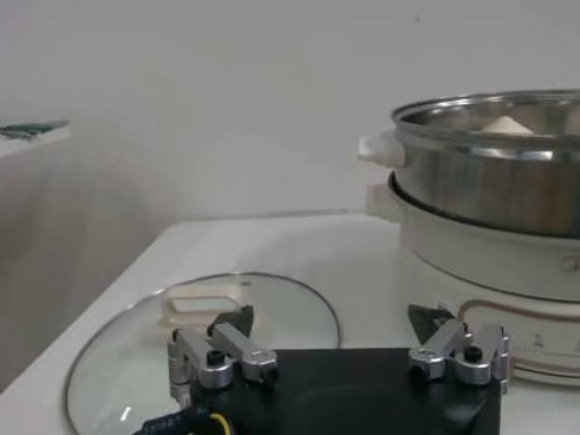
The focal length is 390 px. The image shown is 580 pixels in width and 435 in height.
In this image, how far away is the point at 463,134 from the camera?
0.914 feet

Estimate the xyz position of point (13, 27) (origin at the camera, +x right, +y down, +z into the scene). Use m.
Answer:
(-0.467, -0.320, 0.682)

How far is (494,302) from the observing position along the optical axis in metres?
0.30

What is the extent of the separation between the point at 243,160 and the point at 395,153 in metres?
0.42

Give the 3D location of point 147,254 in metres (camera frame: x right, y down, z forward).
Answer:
(-0.237, 0.062, 0.660)

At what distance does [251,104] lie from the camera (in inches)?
27.00

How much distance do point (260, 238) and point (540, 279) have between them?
460mm

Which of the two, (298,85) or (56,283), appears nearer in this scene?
(298,85)

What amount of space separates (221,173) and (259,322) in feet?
1.19

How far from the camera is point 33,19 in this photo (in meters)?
0.67

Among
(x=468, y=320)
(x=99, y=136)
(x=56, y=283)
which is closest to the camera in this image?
(x=468, y=320)

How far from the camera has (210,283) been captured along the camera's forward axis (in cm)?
55.3

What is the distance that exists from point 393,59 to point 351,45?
74 mm

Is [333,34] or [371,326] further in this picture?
[333,34]

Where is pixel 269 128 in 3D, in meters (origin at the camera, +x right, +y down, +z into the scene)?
(-0.035, -0.159, 0.697)

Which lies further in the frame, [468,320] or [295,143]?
[295,143]

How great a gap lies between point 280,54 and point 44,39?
1.331 ft

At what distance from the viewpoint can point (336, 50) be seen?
0.64 metres

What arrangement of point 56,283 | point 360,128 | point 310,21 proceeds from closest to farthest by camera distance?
point 310,21 < point 360,128 < point 56,283

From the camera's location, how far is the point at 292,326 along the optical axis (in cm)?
44.0

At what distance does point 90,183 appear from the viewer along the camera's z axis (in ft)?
2.55

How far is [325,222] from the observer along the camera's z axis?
70.5cm

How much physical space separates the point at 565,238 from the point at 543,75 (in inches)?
19.01
